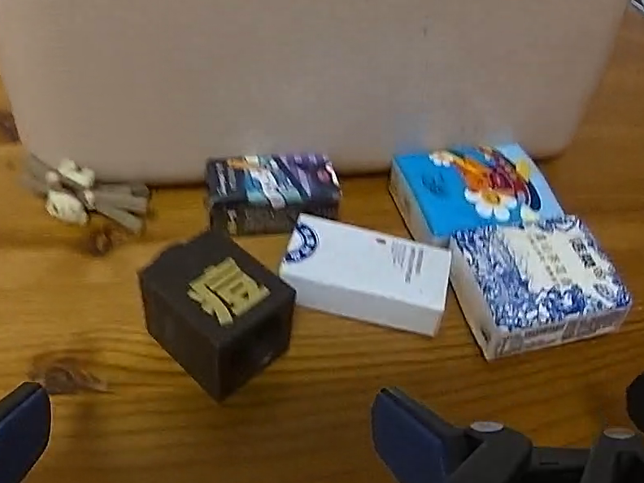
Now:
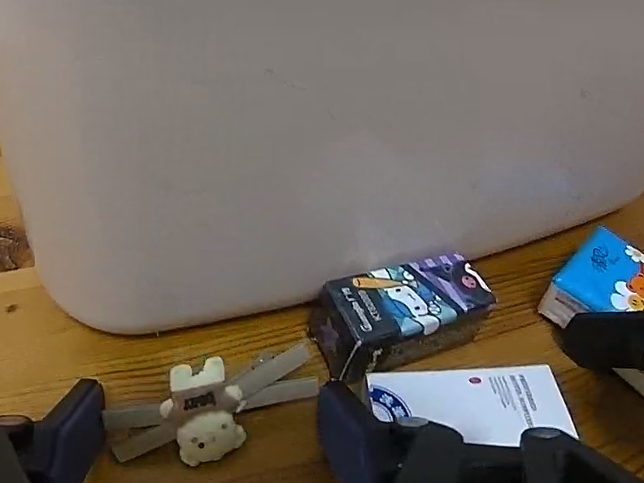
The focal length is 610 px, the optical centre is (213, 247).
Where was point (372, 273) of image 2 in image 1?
[246, 158]
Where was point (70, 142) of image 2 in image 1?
[21, 46]
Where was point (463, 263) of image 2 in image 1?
[326, 162]
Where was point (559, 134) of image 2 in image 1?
[407, 64]
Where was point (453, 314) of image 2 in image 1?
[297, 195]
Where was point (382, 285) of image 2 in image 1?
[249, 166]
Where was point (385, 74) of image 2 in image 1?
[216, 8]
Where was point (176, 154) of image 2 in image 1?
[81, 56]
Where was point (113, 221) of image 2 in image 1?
[50, 97]
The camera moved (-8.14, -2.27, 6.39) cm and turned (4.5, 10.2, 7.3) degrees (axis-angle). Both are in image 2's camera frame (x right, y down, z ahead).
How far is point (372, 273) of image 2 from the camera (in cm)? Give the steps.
Match in image 1: (246, 158)
Lens distortion: small
Corrected for the turn = (246, 158) rotated by (-4.5, -10.2, -7.3) degrees = (129, 209)
Parallax in x = 129 - 372 = -243 px
Pixels from centre = 129 - 213 = -84 px
Depth = (focal length · move right - pixels from centre · move ahead) / parallax = (610 · (-8.14) - (-84) · 6.39) / (-243) = (-4965.4 - (-536.76)) / (-243) = -4428.64 / (-243) = 18.2 cm
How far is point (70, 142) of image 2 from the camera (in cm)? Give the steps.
Match in image 1: (21, 46)
Lens distortion: too large to triangulate
Estimated depth ≈ 12.8 cm
